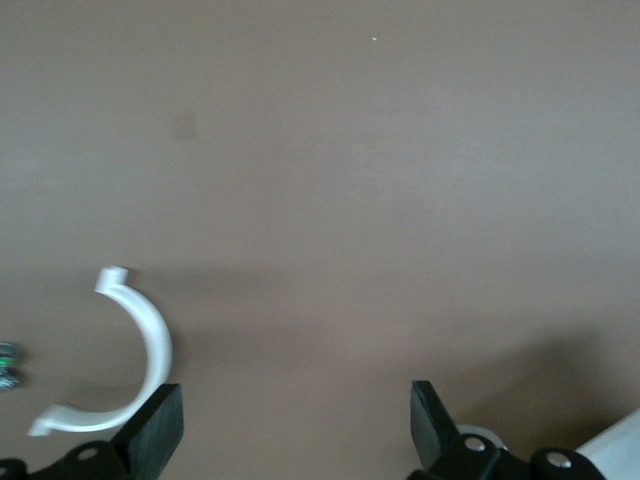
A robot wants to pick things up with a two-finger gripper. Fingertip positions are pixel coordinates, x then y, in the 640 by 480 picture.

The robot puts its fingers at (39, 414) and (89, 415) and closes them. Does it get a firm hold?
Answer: No

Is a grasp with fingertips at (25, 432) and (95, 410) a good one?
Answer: No

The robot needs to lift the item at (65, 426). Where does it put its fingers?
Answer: [[87, 403], [92, 433]]

